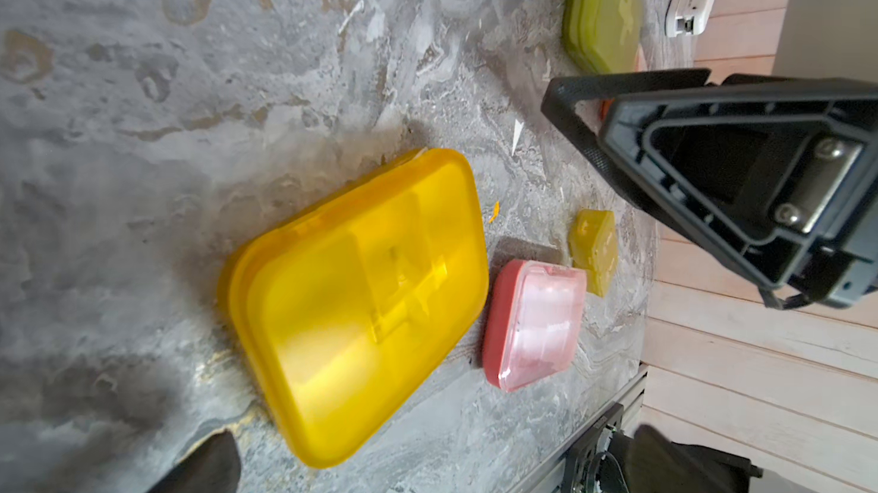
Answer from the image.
Q1. if the hand moves 0.4 m straight ahead, does it still fall short of the lime-olive pillbox near [603, 3]
A1. no

Q2. Determine how far the end effector tips are from the glossy yellow pillbox near [358, 305]. No need to be exact.
A2. About 0.04 m straight-line.

Q3. does the tool need to go right to center on the lime-olive pillbox near [603, 3]
A3. yes

Q4. On the wrist camera, does the arm need to shift up or down to be pointed dead at the lime-olive pillbox near [603, 3]?
A4. Camera frame says up.

